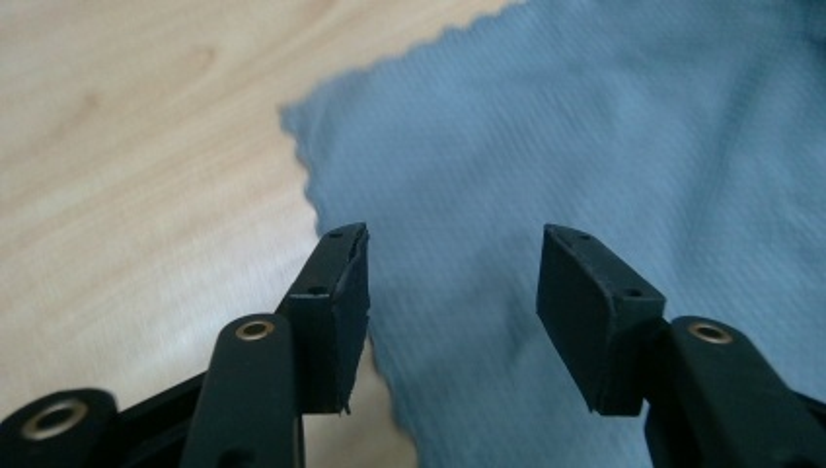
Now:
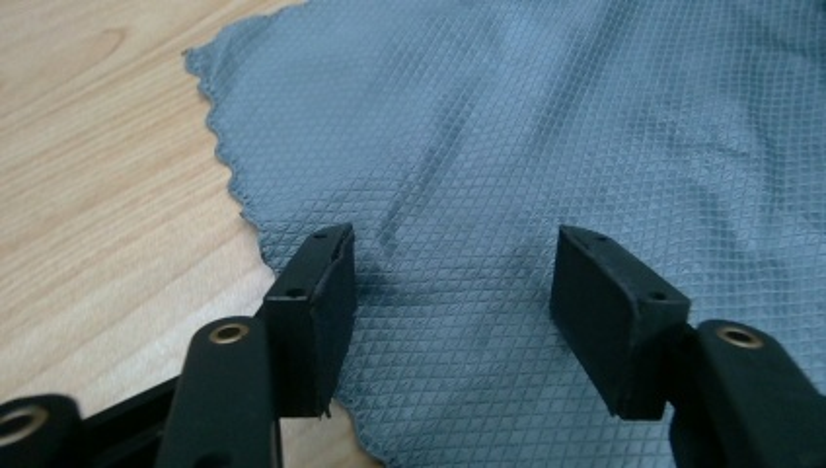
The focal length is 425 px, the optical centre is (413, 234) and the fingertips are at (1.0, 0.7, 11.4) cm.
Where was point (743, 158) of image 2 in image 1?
out of view
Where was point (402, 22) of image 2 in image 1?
[507, 88]
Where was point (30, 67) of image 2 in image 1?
[124, 83]
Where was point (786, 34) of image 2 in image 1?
out of view
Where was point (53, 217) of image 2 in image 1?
[150, 242]
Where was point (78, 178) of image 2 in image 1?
[174, 203]
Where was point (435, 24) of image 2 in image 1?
[542, 93]
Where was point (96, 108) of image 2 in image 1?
[188, 129]
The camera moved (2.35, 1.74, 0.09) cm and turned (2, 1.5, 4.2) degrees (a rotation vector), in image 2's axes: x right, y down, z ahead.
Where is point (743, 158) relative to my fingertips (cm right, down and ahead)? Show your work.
Match in image 1: out of view, so can't triangulate
Estimated depth ≈ 12.7 cm
Right of the camera = (x - centre x) × depth / focal length = (743 - 413) × 12.7 / 425 = 9.9 cm
Down from the camera = (y - centre y) × depth / focal length = (158 - 234) × 12.7 / 425 = -2.3 cm
From the fingertips = (right, down, depth) - fingertips = (9.9, -2.3, 12.7) - (1.0, 0.7, 11.4) = (8.9, -3.0, 1.3) cm
Would closing now pinch that exact spot? no
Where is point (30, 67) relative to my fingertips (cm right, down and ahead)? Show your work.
Match in image 1: (124, 83)
Lens distortion: small
Without the rotation = (124, 83) rotated by (-2, -1.5, -4.2) degrees = (101, 119)
Shift in x = 101 - 30 = 71 px
Pixels from centre = 101 - 413 = -312 px
Depth = (focal length × move right - pixels from centre × move ahead) / shift = (425 × 2.35 - (-312) × 0.09) / 71 = (998.75 - (-28.08)) / 71 = 1026.83 / 71 = 14.5 cm
Right of the camera ≈ -13.2 cm
Down from the camera ≈ -5.8 cm
From the fingertips = (right, down, depth) - fingertips = (-13.2, -5.8, 14.5) - (1.0, 0.7, 11.4) = (-14.2, -6.5, 3.1) cm
Would closing now pinch that exact spot? no
